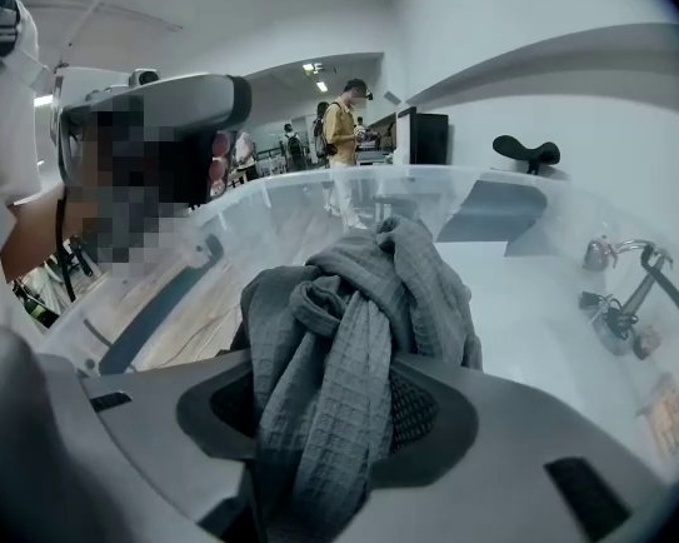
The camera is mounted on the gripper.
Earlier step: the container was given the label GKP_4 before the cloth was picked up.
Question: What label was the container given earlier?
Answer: GKP_4

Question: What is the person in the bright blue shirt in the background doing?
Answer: The person standing in the background is wearing a yellow or tan top, not bright blue, and seems to be looking down at something near their hands.

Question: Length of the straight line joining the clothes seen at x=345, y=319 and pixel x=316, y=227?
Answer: About 8.2 inches

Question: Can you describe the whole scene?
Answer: A grey waffle-textured cloth is bunched up in front of the camera, with the clear walls of a plastic container curving around it. Another device and part of someone's arm are on the left, partly pixelated. Behind them is a white-walled room with a wooden-looking floor, where several people are standing.

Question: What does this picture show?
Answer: A wide-angle view from a gripper shows a bunched grey cloth at the gripper, with a translucent plastic container around it and people in a room beyond.

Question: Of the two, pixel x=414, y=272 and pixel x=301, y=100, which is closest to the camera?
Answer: Pixel x=414, y=272

